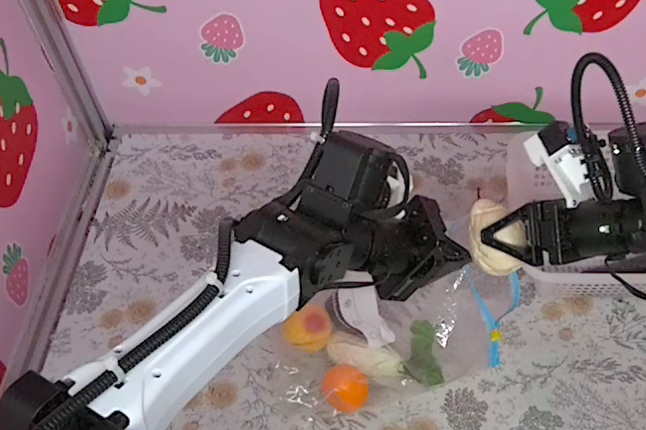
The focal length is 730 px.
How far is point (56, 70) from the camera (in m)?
1.137
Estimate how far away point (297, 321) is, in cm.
91.9
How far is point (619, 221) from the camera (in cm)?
72.1
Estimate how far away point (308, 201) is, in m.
0.650
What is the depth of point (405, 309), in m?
1.022
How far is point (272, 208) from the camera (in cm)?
61.6
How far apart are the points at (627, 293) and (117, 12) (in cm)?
84.3
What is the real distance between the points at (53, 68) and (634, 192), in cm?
90.7
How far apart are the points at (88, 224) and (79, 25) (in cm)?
30.5
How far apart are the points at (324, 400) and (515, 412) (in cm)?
24.3
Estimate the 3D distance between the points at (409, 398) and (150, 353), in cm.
50.7
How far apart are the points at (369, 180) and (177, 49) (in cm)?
64.5
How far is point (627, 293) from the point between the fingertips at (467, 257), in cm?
17.2
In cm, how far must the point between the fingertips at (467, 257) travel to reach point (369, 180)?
19.6
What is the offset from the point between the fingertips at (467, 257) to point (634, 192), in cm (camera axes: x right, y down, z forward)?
14.9, -7.1, -11.4
